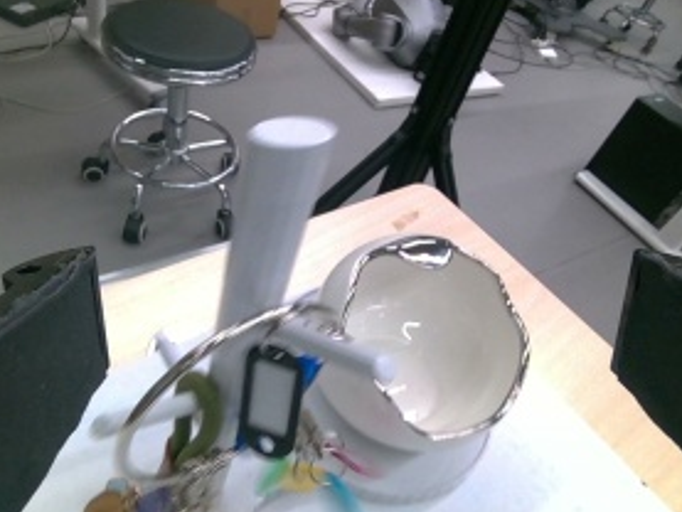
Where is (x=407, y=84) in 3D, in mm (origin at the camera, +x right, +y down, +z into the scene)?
(257, -672, 2093)

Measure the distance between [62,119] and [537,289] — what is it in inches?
55.71

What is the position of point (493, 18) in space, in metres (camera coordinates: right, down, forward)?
(0.322, -0.506, 1.139)

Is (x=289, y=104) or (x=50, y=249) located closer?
(x=50, y=249)

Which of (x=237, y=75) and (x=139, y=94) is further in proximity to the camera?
(x=139, y=94)

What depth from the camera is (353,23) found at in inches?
84.71

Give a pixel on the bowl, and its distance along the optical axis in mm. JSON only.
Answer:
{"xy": [429, 340], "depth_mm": 374}

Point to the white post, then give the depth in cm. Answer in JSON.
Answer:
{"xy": [274, 225], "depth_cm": 14.0}

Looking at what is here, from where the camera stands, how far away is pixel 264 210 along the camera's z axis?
136mm

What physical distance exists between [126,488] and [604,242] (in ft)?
5.847

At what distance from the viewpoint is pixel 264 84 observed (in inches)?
74.45

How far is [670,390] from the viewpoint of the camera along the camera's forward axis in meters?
0.086

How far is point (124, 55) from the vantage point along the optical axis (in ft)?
3.226

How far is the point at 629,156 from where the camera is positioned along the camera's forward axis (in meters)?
1.866

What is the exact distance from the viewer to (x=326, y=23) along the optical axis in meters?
2.318

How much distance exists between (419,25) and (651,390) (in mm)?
2158

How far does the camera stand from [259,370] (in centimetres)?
17.6

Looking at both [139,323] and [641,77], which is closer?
[139,323]

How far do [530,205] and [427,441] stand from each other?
1637mm
